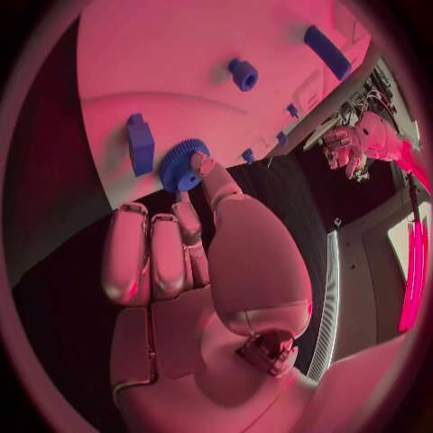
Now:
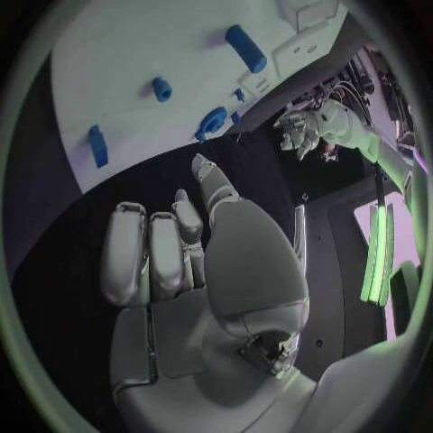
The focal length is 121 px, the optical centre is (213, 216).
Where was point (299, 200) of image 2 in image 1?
[332, 226]
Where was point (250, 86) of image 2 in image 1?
[303, 100]
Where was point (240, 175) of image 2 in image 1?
[274, 202]
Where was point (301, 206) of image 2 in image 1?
[334, 232]
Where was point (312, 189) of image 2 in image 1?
[344, 213]
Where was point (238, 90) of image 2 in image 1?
[291, 105]
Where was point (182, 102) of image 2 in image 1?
[246, 108]
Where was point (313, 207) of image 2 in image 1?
[347, 233]
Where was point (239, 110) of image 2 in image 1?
[285, 129]
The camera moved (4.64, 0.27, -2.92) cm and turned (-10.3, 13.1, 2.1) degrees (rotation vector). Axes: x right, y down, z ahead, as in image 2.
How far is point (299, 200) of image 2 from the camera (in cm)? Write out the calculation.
Same point in image 1: (332, 226)
Lens distortion: too large to triangulate
Estimated depth ≈ 262.8 cm
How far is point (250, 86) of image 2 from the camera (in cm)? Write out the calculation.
Same point in image 1: (303, 100)
Lens distortion: too large to triangulate
Estimated depth ≈ 16.0 cm
